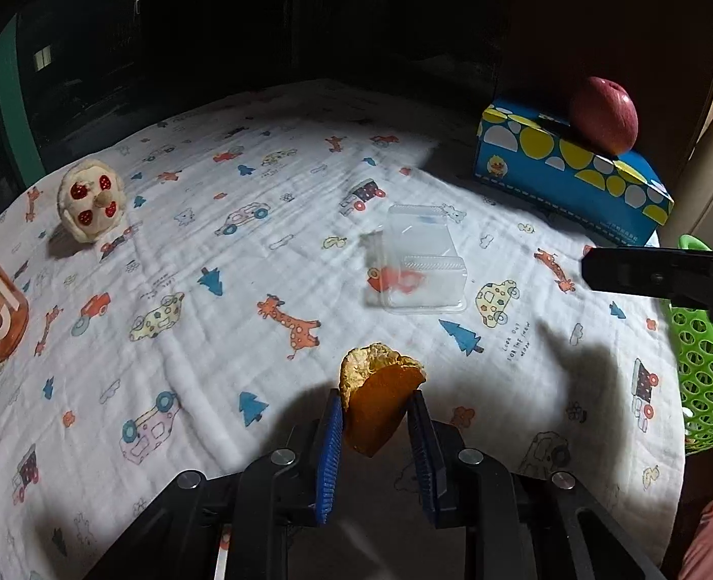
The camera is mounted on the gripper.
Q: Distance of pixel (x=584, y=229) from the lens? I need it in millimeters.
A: 265 millimeters
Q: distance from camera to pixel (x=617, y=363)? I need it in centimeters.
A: 16.2 centimeters
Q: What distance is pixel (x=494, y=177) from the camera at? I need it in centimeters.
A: 30.1 centimeters
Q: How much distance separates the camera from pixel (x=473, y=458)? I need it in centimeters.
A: 6.8 centimeters
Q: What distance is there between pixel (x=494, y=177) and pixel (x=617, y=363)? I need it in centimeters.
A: 22.5 centimeters
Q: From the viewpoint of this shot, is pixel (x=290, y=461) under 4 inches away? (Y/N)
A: Y
